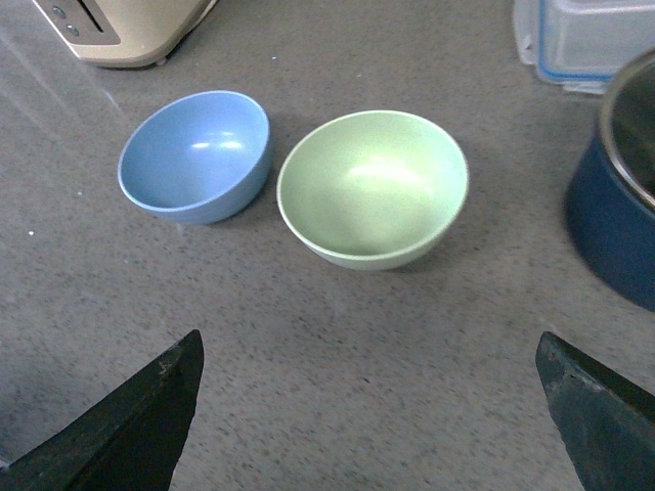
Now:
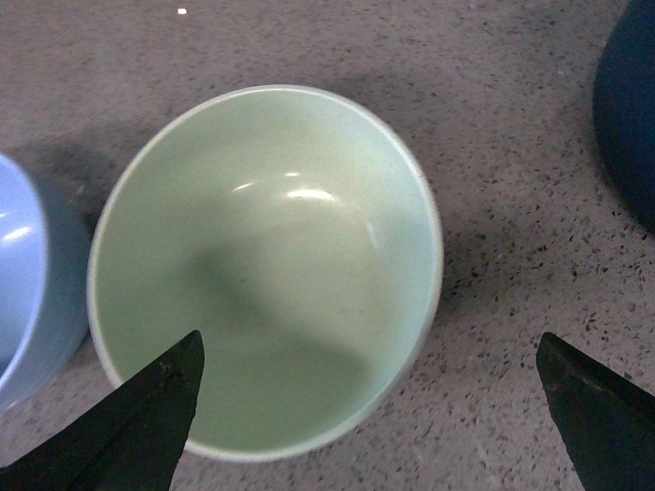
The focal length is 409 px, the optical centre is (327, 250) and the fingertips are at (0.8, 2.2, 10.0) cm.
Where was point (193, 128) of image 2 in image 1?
[357, 121]
